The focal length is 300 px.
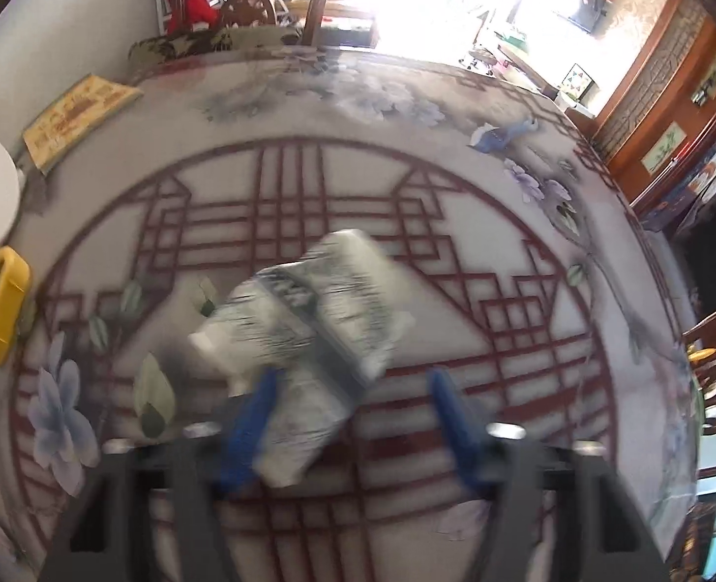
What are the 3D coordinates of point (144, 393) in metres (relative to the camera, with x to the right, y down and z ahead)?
(-0.107, 0.051, 0.118)

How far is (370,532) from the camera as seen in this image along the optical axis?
0.108 metres

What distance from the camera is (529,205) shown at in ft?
0.733

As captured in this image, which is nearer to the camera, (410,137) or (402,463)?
(402,463)

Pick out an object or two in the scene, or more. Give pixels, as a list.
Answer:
- yellow-and-red printed booklet (79, 117)

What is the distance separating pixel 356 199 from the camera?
190 millimetres

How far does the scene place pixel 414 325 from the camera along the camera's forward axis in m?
0.158

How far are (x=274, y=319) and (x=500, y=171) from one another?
0.776ft

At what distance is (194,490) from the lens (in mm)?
49

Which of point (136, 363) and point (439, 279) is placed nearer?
point (136, 363)

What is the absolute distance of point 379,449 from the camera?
128mm

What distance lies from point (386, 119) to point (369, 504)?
284mm

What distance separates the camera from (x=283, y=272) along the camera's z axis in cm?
11.5

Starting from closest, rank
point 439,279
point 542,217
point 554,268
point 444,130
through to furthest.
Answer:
point 439,279 → point 554,268 → point 542,217 → point 444,130

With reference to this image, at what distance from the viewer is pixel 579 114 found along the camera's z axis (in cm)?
160.3

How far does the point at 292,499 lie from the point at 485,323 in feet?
0.458

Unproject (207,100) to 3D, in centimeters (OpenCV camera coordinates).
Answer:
(-14.6, -18.8, 22.7)

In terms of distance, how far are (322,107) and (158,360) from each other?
24.1 centimetres
